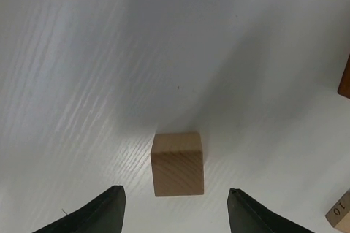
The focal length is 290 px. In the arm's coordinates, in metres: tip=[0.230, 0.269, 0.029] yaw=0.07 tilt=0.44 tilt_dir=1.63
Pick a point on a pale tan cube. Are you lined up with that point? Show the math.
Pale tan cube: pixel (177, 165)
Spot straight below the gripper: (173, 180)
Offset right in the picture ≈ 0.002 m
Offset up in the picture ≈ 0.010 m
Picture right, in the arm's axes = (cos(yaw), sin(yaw)) = (cos(0.07), sin(0.07)) = (0.998, 0.070)
Picture up, in the arm's axes = (-sin(yaw), cos(yaw)) = (-0.070, 0.998)
Move = offset right × picture right + offset up × picture up = 0.002 × (0.998, 0.070) + 0.010 × (-0.070, 0.998) = (0.001, 0.010) m
Goal = tip + move = (0.230, 0.269) + (0.001, 0.010) = (0.231, 0.279) m
Length of the move = √(0.001² + 0.010²) = 0.010 m
Lined up (within 0.02 m)? 0.010 < 0.02, so yes
